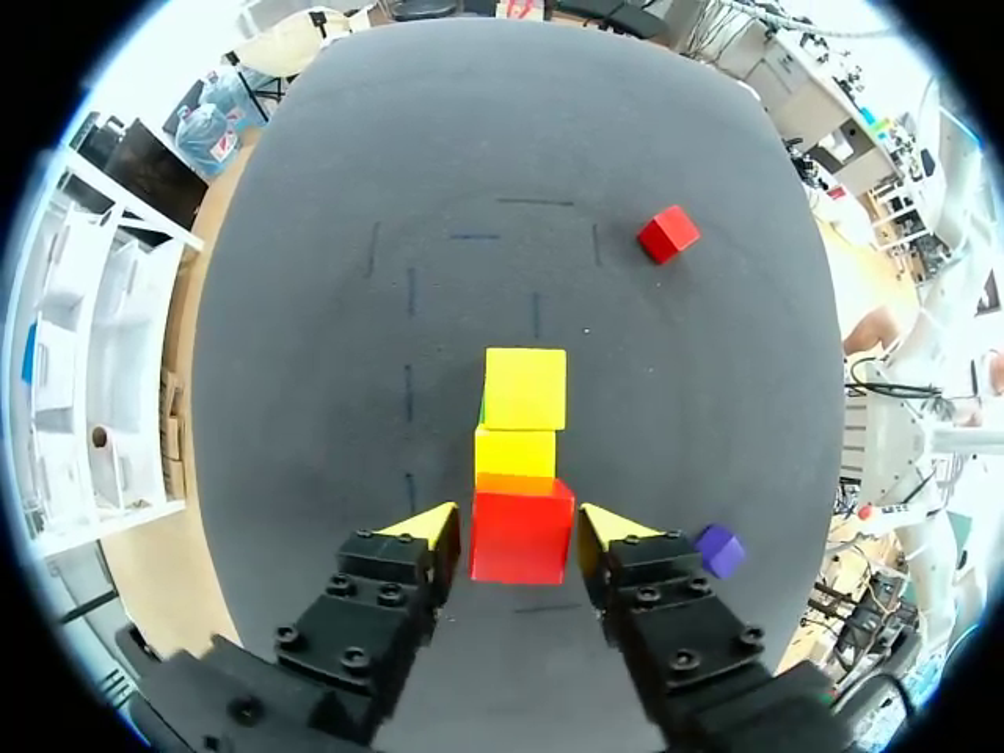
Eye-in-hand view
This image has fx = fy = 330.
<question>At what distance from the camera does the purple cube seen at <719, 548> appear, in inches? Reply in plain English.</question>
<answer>The depth of the purple cube seen at <719, 548> is 7.6 inches.</answer>
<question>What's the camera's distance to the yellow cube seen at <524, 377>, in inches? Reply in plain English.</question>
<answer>Looking through the camera, the yellow cube seen at <524, 377> is about 4.8 inches away.</answer>
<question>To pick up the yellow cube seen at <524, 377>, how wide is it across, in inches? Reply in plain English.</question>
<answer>The real width of the yellow cube seen at <524, 377> is roughly 1.2 inches.</answer>
